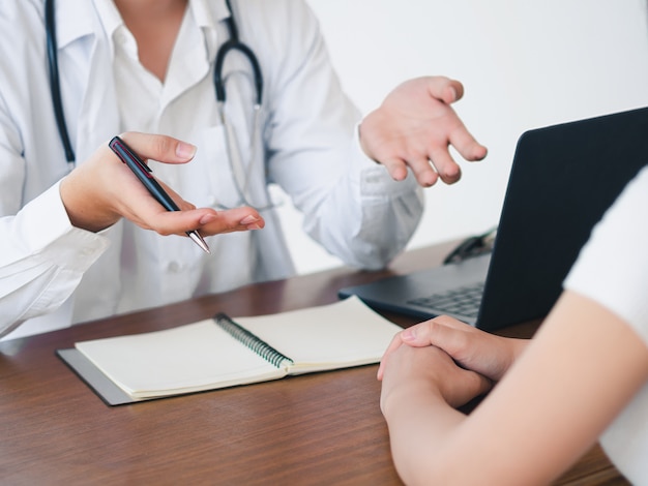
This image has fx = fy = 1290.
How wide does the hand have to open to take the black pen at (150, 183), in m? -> 0.010 meters
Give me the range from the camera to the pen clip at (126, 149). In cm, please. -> 116.8 centimeters
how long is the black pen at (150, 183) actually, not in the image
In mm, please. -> 134 millimeters
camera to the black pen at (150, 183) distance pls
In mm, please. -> 1146 millimeters
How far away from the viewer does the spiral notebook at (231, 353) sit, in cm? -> 119.5 centimeters
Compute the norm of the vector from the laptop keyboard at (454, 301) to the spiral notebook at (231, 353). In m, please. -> 0.254 meters
